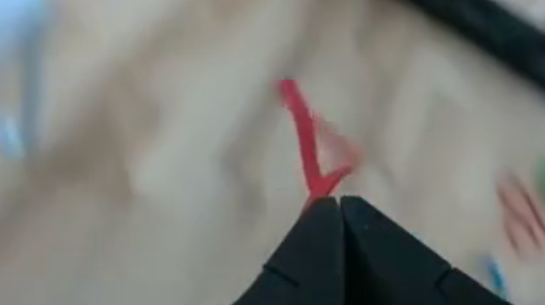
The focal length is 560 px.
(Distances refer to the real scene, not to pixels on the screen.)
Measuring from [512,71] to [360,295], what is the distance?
55.0 centimetres

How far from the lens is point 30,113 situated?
319mm

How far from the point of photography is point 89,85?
0.396m

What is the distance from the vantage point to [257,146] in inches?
16.51

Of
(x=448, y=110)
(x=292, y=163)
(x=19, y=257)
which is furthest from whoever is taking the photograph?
(x=448, y=110)

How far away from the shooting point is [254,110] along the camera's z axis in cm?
43.4

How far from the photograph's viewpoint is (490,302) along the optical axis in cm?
6.7

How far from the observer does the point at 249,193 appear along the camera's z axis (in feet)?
1.306

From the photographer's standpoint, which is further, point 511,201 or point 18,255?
point 511,201

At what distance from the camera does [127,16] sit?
1.434 ft

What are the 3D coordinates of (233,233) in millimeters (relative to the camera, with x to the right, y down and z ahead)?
(-26, 53, 379)

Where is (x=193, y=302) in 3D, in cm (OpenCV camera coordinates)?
(-4.8, 9.1, 34.9)

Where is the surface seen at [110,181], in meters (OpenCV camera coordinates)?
(-0.104, 0.018, 0.368)

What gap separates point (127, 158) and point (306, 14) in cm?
22.3

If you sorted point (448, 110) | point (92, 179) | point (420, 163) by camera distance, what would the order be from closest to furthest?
1. point (92, 179)
2. point (420, 163)
3. point (448, 110)

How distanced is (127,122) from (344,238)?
0.327 metres

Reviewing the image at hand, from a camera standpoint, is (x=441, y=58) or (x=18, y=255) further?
(x=441, y=58)

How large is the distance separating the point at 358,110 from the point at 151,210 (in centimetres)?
19.7

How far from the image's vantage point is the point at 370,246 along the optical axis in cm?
8.3

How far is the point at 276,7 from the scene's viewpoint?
19.59 inches

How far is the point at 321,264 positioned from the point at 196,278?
11.50 inches

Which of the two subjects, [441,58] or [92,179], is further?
[441,58]

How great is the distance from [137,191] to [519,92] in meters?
0.396
